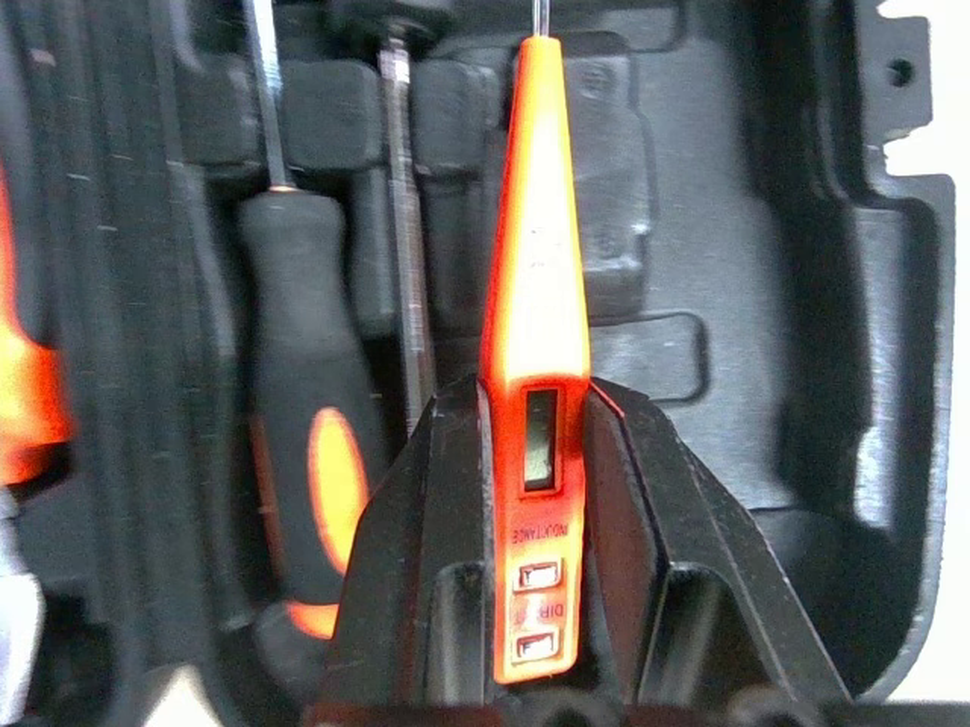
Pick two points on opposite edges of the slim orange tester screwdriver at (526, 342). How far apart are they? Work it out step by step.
Real size ~ 1.6 cm
Endpoints: (482, 342), (588, 342)
Apparent size = 588 - 482 = 106 px
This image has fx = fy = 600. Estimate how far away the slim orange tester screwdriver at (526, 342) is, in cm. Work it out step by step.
Depth = focal length * real size / apparent size = 600 * 1.6 / 106 = 9.1 cm
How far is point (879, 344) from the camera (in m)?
0.113
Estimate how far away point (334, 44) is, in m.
0.110
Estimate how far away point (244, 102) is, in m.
0.105
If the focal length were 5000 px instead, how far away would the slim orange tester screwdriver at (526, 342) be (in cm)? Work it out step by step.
Depth = focal length * real size / apparent size = 5000 * 1.6 / 106 = 75.5 cm
